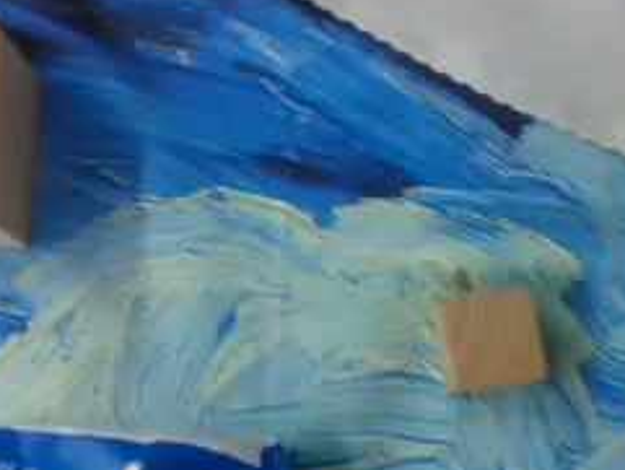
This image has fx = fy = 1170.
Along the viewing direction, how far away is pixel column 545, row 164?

Pixel column 545, row 164 sits about 40.3 cm away.

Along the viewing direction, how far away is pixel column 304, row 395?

Pixel column 304, row 395 sits about 38.7 cm away.

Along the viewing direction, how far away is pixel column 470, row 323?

Pixel column 470, row 323 sits about 36.5 cm away.

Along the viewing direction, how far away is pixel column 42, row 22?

Pixel column 42, row 22 sits about 41.0 cm away.

